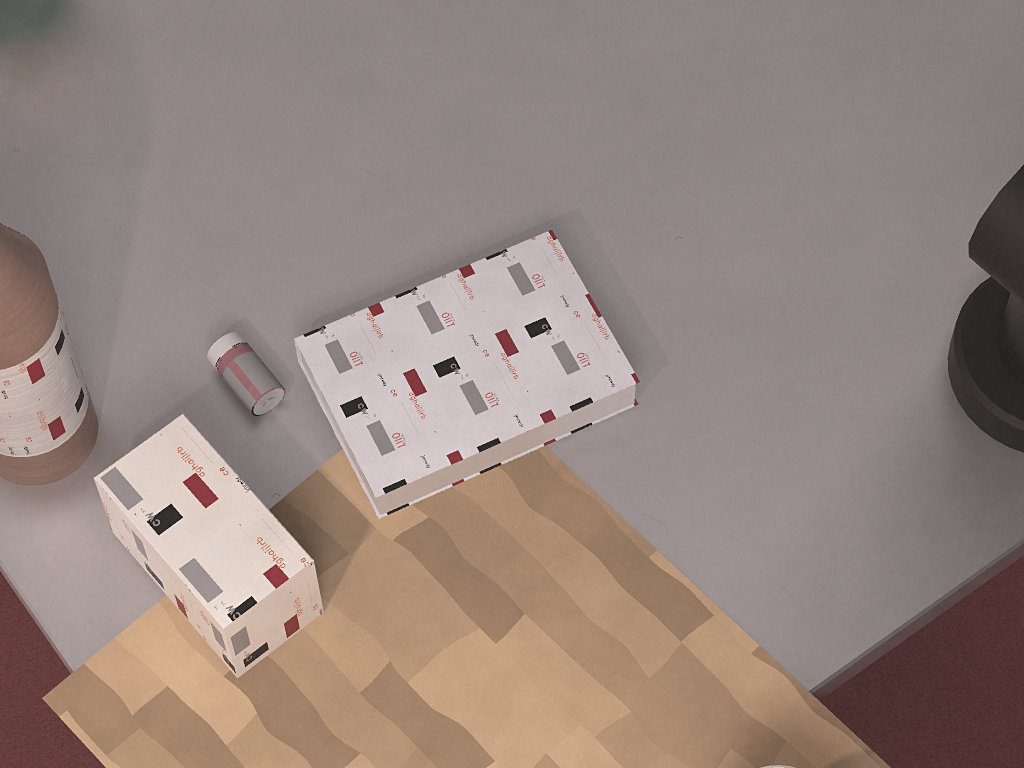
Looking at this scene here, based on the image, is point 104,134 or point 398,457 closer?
point 398,457

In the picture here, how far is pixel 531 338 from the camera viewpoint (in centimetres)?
160.7

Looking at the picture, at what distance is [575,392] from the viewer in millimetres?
1589

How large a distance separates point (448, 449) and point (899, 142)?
1.263 ft

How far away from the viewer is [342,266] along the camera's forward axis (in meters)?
1.671

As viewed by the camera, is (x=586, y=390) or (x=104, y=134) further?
(x=104, y=134)

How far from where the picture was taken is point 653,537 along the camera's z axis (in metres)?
1.578

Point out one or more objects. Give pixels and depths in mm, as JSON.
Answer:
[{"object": "box", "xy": [210, 544], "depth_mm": 1491}]

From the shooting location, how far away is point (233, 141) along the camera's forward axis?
1717 millimetres

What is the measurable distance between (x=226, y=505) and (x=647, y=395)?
0.943 ft

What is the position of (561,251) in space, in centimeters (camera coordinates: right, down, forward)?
(3.2, -8.4, 163.7)

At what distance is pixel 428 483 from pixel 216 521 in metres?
0.146

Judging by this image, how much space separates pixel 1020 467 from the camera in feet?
5.241

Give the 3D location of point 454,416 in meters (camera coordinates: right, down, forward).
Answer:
(-0.035, 0.020, 1.582)

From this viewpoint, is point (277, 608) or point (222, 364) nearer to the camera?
point (277, 608)

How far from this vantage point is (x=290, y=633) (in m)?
1.542

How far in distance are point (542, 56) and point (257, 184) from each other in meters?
0.215

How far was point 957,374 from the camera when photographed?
5.252ft
